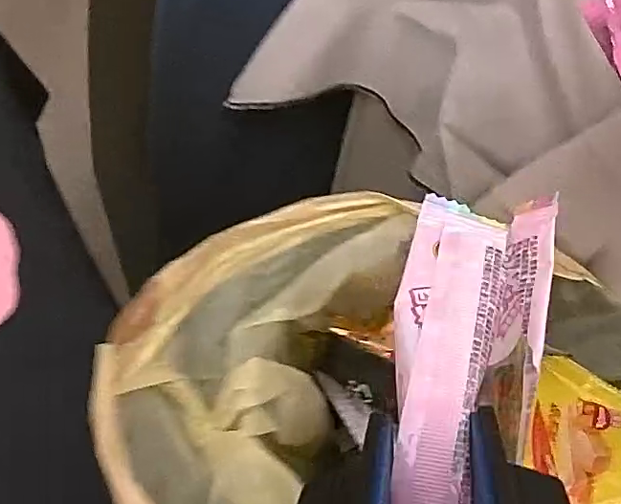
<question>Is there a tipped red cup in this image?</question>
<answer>no</answer>
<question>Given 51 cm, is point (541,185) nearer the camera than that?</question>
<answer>yes</answer>
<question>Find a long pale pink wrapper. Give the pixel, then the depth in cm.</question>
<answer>(462,330), 12.8 cm</answer>
